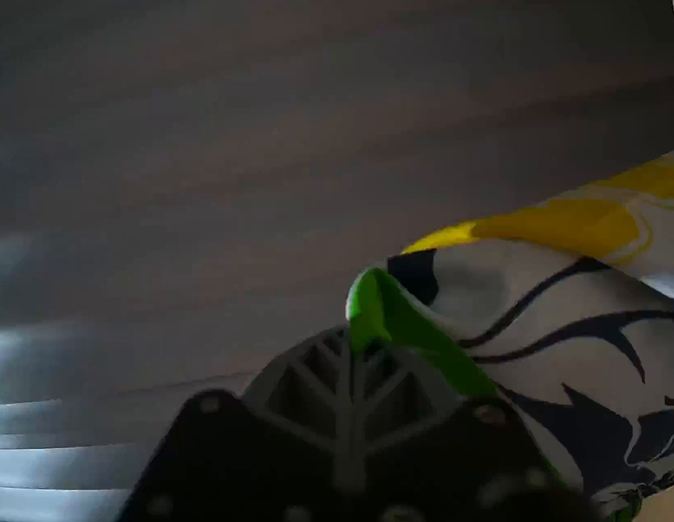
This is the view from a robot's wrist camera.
Are the camera and point (302, 24) separated by more than 100 cm?
no
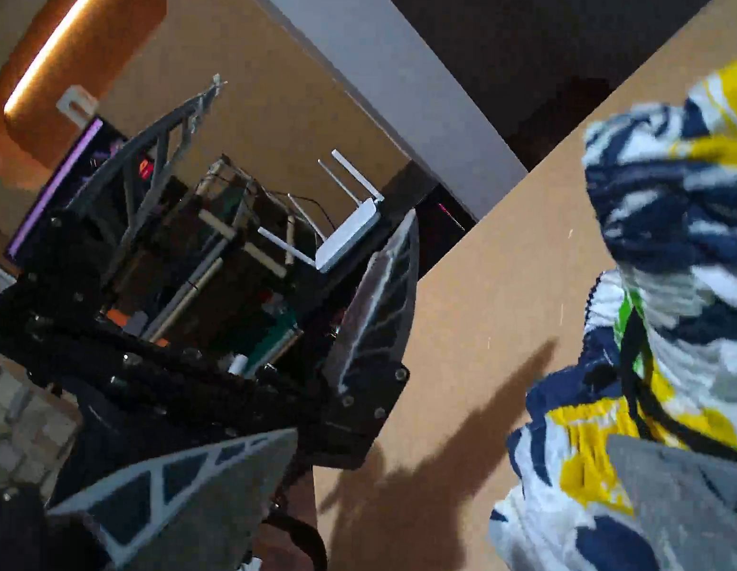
Are the camera and point (612, 30) separated by more than 81 cm?
yes
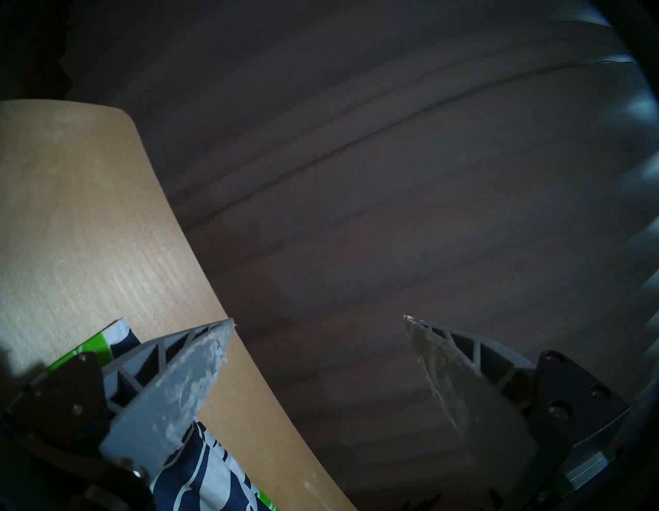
Are the camera and point (231, 47) separated by more than 30 cm?
yes
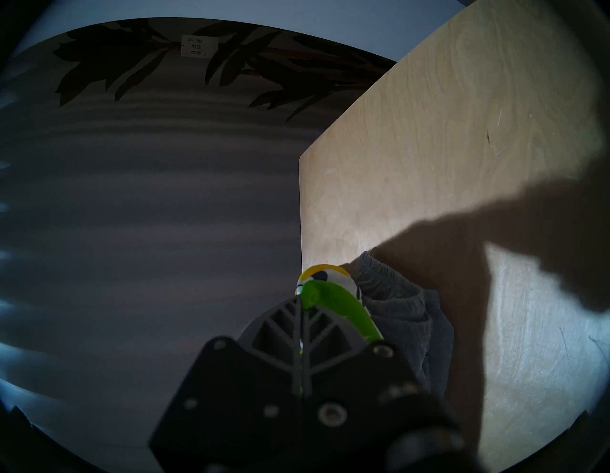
Are the camera and the grey shorts at pixel (403, 316) separated by more than 10 cm?
yes
